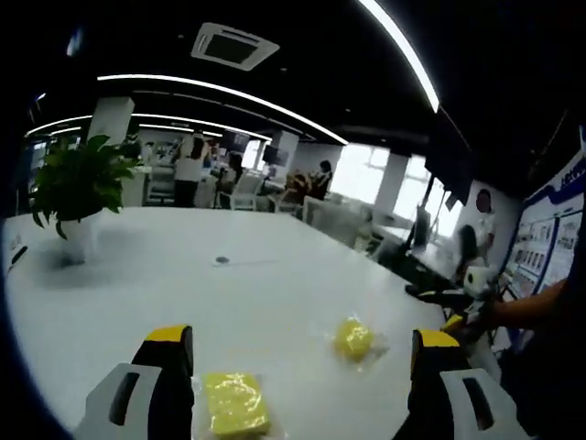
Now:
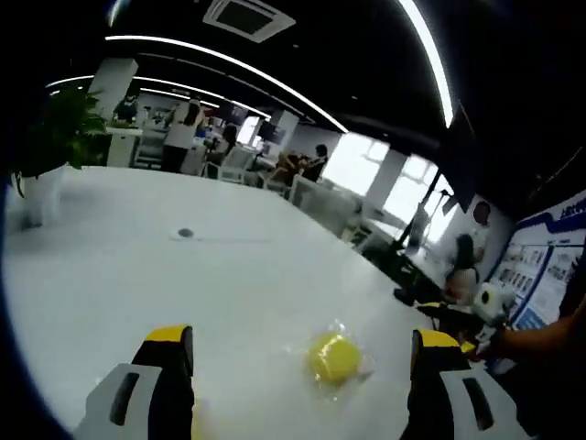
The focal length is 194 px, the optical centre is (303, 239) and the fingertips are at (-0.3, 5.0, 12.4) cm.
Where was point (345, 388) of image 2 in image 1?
[364, 362]
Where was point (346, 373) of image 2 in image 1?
[363, 350]
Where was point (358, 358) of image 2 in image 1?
[370, 338]
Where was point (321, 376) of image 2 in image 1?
[345, 353]
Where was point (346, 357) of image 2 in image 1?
[360, 338]
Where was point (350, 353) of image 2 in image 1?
[363, 334]
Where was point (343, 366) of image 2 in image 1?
[359, 344]
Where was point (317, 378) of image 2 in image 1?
[341, 356]
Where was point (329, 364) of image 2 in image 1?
[349, 342]
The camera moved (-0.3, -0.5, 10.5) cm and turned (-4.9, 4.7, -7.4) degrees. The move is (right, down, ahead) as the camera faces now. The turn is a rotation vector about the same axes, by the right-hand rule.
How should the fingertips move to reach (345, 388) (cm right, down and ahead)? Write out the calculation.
Match in image 1: (364, 362)
Lens distortion: too large to triangulate
Depth ≈ 23.3 cm
Right of the camera ≈ 6.7 cm
Down from the camera ≈ 23.3 cm
Offset = (right, down, depth) - fingertips = (6.7, 23.3, 23.3) - (-0.3, 5.0, 12.4) = (7.0, 18.3, 10.9) cm
Is that point where the fingertips would close? no
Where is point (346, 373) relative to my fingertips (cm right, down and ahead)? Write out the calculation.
Match in image 1: (363, 350)
Lens distortion: too large to triangulate
Depth ≈ 22.4 cm
Right of the camera ≈ 6.2 cm
Down from the camera ≈ 19.1 cm
Offset = (right, down, depth) - fingertips = (6.2, 19.1, 22.4) - (-0.3, 5.0, 12.4) = (6.5, 14.1, 10.0) cm
Is that point where the fingertips would close? no
